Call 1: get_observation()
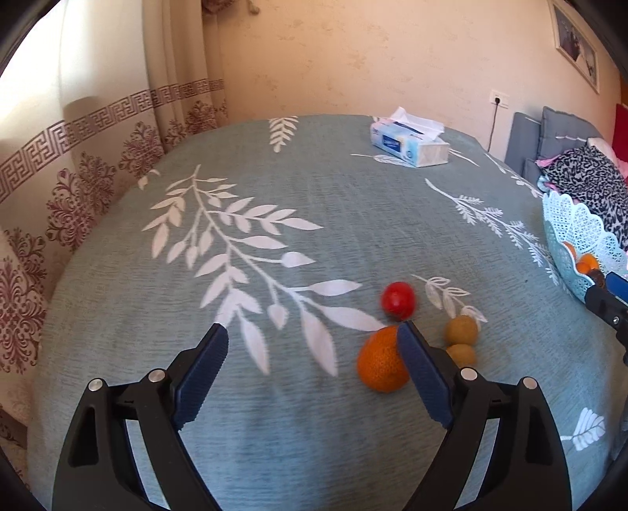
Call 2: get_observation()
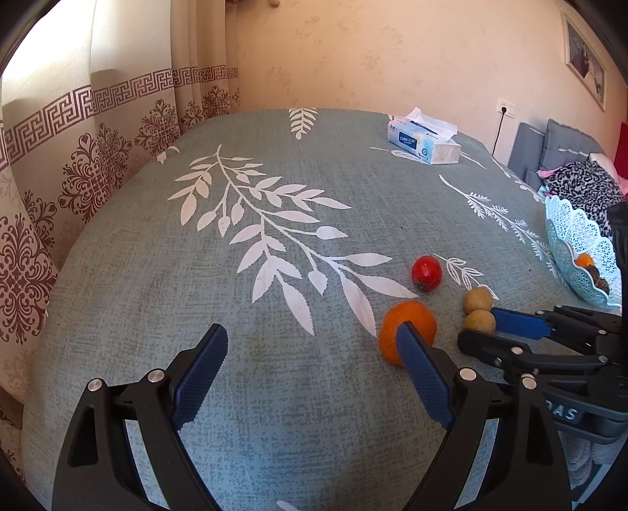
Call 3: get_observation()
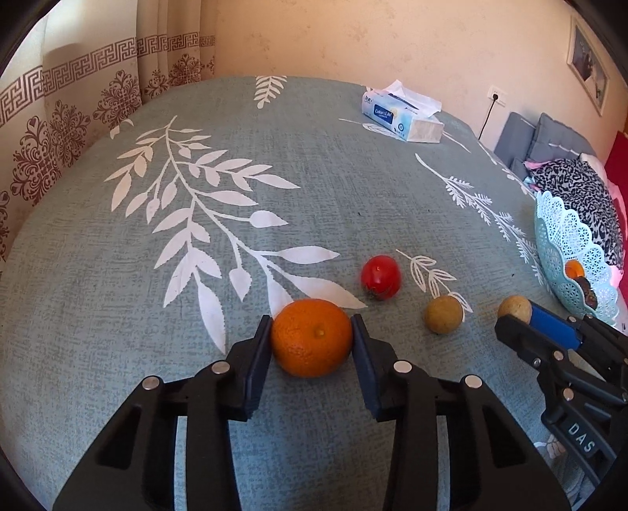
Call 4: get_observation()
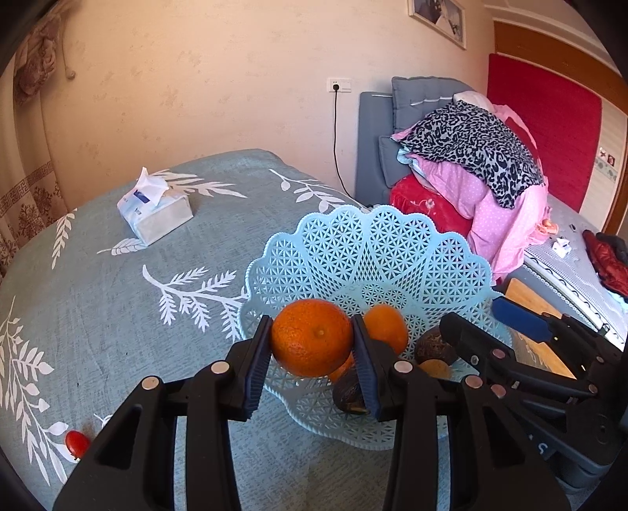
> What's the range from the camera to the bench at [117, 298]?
~21.9 cm
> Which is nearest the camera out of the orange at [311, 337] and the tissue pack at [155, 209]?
the orange
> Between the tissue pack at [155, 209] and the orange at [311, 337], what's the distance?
~29.8 cm
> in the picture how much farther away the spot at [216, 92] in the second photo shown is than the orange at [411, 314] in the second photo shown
~45.8 cm
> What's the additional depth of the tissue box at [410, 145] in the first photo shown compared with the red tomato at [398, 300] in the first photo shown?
~17.7 cm
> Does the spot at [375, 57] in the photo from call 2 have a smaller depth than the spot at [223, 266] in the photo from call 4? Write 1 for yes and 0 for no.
0
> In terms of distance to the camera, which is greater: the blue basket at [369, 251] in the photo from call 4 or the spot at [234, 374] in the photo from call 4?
the blue basket at [369, 251] in the photo from call 4
